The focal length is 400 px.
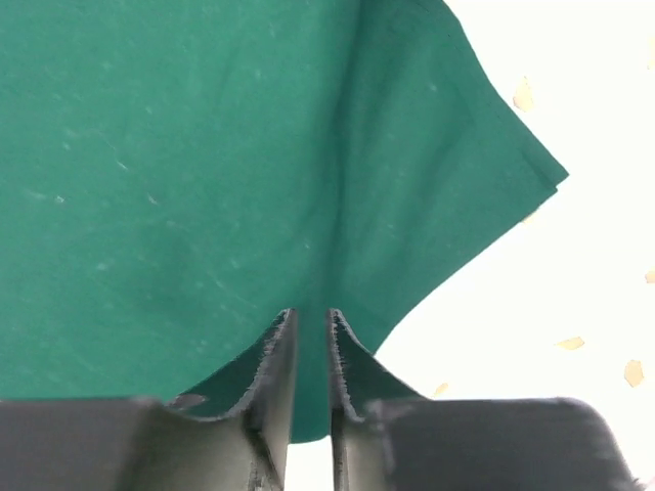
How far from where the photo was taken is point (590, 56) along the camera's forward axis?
215mm

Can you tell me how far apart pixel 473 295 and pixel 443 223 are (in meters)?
0.043

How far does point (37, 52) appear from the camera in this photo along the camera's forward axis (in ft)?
0.513

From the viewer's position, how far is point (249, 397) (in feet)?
0.238

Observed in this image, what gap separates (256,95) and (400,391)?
13.2 centimetres

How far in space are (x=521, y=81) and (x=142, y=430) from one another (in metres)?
0.243

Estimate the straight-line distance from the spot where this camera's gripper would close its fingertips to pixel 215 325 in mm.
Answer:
45

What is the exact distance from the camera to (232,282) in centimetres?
16.6

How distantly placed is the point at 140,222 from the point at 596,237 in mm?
227

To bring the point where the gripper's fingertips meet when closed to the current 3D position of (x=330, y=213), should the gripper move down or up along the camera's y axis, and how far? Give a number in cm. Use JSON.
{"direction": "up", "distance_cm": 4.0}

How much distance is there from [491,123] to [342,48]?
0.317 feet

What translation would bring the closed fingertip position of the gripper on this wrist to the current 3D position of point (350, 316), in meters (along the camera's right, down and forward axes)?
(0.017, 0.011, 0.059)

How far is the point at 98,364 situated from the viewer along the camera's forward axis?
0.158 m

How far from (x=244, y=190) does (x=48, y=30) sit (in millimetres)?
99

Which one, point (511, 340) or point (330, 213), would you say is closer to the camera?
point (330, 213)

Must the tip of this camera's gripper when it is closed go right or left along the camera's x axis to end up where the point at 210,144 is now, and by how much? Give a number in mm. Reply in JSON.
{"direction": "left", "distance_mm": 42}

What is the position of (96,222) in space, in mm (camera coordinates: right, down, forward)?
(-95, -11, 159)

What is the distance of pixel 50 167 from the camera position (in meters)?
0.158

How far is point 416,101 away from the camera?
0.209 metres

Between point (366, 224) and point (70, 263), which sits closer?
point (70, 263)

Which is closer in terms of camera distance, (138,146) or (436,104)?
(138,146)

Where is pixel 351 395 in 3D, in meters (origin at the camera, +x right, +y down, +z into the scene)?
(0.003, 0.027, 0.073)

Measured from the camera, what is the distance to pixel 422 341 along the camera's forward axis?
21.8 cm

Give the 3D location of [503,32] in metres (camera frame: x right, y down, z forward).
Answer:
(0.093, -0.119, 0.217)

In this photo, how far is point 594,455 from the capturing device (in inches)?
1.21
